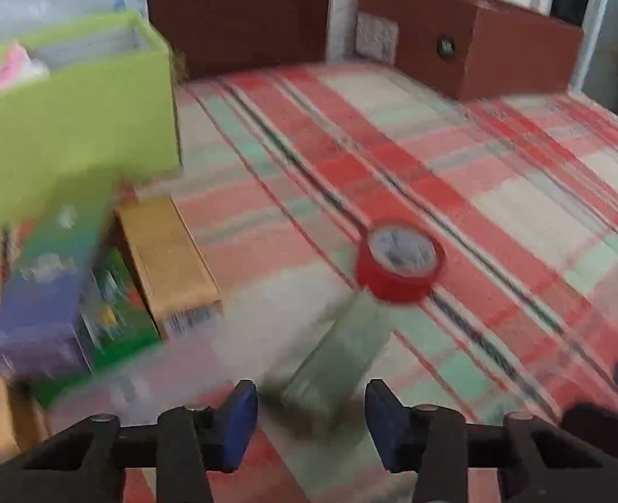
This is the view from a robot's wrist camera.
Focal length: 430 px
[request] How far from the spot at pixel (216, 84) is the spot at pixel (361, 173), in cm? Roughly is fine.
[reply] 19 cm
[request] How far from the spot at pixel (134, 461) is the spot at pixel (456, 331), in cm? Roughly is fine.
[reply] 16 cm
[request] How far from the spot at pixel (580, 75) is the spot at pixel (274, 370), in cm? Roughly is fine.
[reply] 104 cm
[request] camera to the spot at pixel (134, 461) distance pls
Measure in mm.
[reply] 85 mm
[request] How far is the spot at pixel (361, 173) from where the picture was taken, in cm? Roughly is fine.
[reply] 30 cm
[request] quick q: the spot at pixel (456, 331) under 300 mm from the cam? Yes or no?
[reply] yes
